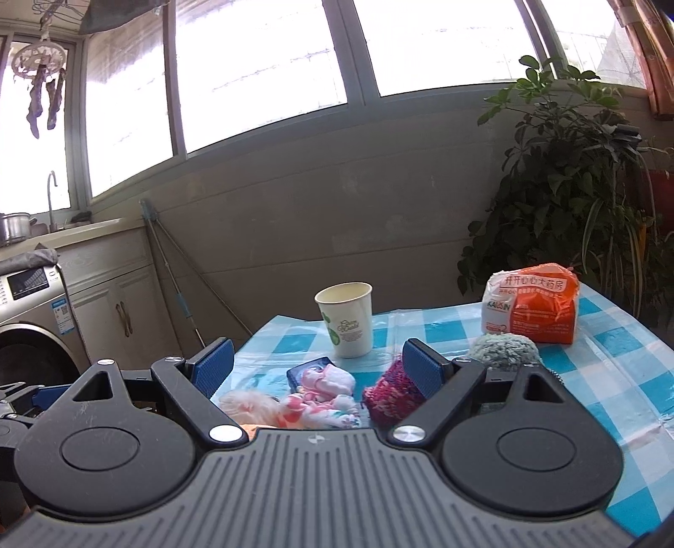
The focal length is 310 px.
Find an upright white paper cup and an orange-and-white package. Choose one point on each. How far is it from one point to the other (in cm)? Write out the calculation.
Upright white paper cup: pixel (345, 320), depth ≈ 36.1 cm
Orange-and-white package: pixel (530, 308), depth ≈ 28.8 cm
Difference in the image plane ≈ 20.7 cm
Depth difference = 36.1 - 28.8 = 7.3 cm
Straight-line distance = sqrt(difference in the image plane^2 + depth difference^2) = sqrt(20.7^2 + 7.3^2) = 21.9 cm
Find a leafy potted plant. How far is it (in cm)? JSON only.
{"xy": [565, 168], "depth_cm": 56.8}
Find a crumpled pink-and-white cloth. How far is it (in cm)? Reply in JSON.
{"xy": [324, 392], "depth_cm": 25.6}
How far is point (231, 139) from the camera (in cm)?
103.5
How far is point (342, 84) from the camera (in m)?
0.923
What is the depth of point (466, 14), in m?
0.725
